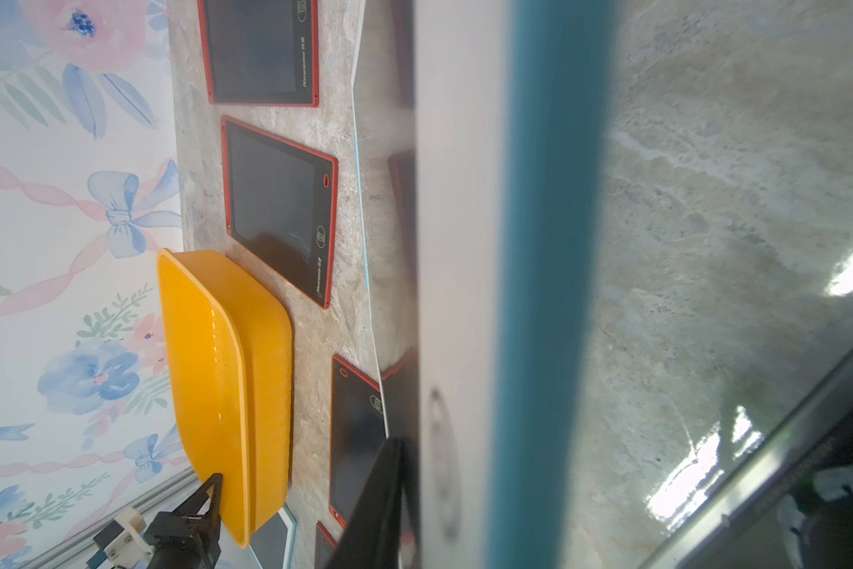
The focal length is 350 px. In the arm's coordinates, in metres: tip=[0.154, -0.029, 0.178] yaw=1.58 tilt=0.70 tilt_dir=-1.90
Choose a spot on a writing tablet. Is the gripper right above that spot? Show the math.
Writing tablet: at (281, 188)
Spot straight below the gripper: (590, 297)
Gap right in the image ~ -0.342 m
Gap up in the image ~ 0.044 m
Image right, in the arm's axes = (cos(yaw), sin(yaw)) = (cos(1.58), sin(1.58)) = (-0.009, 1.000)
Image up, in the arm's axes = (-sin(yaw), cos(yaw)) = (-1.000, -0.009)
Move = gap right * image right + gap up * image up = -0.342 * (-0.009, 1.000) + 0.044 * (-1.000, -0.009) = (-0.041, -0.342) m
Goal = tip + move = (0.154, -0.029) + (-0.041, -0.342) = (0.113, -0.371) m
Length of the move = sqrt((-0.041)**2 + (-0.342)**2) = 0.344 m
Lined up (within 0.02 m)? 0.344 >= 0.02, so no
